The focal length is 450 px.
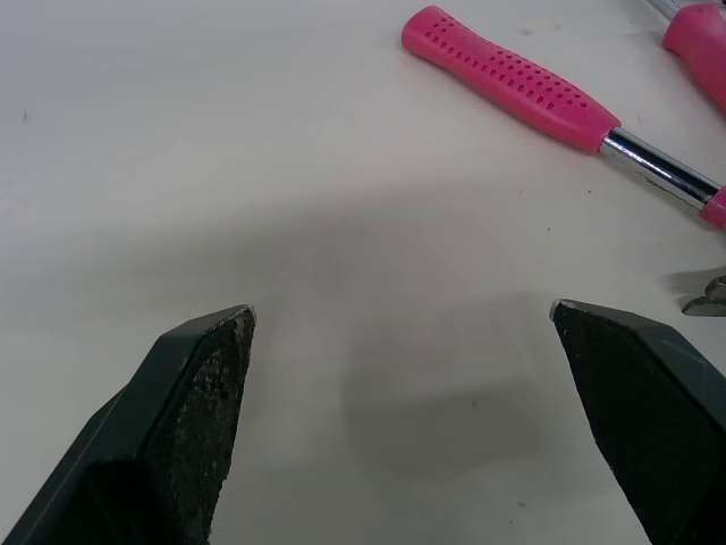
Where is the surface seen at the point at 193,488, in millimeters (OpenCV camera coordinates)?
(-26, 32, 66)

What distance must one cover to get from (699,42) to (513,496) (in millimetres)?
188

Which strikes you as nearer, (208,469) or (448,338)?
(208,469)

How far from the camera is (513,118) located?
158mm

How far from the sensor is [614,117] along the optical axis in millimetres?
146

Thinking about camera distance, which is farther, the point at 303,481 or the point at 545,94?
the point at 545,94

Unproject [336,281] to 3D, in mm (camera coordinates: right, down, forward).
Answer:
(-8, 2, 122)

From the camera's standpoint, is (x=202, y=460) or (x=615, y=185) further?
(x=615, y=185)

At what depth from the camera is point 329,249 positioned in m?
0.13

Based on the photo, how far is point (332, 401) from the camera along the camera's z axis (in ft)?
0.35

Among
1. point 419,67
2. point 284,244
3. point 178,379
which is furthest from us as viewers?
point 419,67

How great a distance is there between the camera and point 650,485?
0.225 feet

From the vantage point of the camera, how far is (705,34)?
0.17 meters

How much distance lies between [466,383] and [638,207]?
0.08 m

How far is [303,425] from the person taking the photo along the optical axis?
10.2 cm

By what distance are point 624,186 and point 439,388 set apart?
9.3cm

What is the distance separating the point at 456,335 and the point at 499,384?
16 millimetres

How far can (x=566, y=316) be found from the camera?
3.76 inches

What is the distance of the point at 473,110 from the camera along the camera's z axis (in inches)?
6.30

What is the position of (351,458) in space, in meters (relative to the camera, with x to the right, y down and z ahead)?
(-0.003, 0.041, 0.099)

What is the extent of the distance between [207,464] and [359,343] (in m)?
0.05

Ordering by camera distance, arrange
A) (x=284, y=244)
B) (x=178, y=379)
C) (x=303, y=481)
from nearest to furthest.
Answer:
(x=178, y=379)
(x=303, y=481)
(x=284, y=244)

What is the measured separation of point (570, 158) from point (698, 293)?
0.06m
